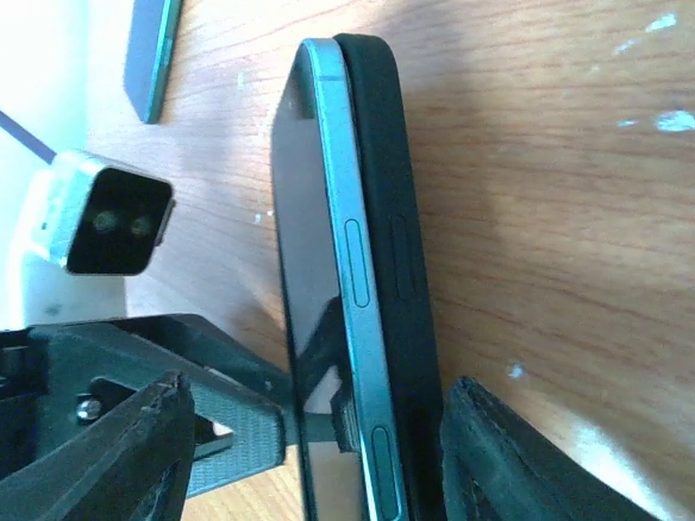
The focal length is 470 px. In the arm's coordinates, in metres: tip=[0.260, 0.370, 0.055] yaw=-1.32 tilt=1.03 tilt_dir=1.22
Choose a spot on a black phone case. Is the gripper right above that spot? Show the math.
Black phone case: at (374, 74)
Spot straight below the gripper: (345, 386)
Error right in the image: about 0.002 m
Error up in the image: about 0.069 m
Image right, in the arm's axes = (cos(yaw), sin(yaw)) = (cos(-1.32), sin(-1.32)) = (0.248, -0.969)
Image up, in the arm's axes = (-sin(yaw), cos(yaw)) = (0.969, 0.248)
Move = error right * image right + error up * image up = 0.002 * (0.248, -0.969) + 0.069 * (0.969, 0.248) = (0.067, 0.015) m
Goal = tip + move = (0.260, 0.370) + (0.067, 0.015) = (0.327, 0.385) m
Length of the move = sqrt(0.067^2 + 0.015^2) = 0.069 m
Lined up (within 0.02 m)? 0.069 >= 0.02, so no
